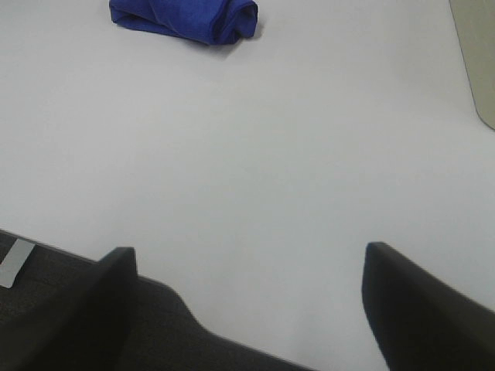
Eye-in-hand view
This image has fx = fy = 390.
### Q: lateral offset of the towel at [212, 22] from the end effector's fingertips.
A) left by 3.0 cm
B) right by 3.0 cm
A) left by 3.0 cm

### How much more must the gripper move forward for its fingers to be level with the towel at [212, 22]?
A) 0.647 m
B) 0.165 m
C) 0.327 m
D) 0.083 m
C) 0.327 m

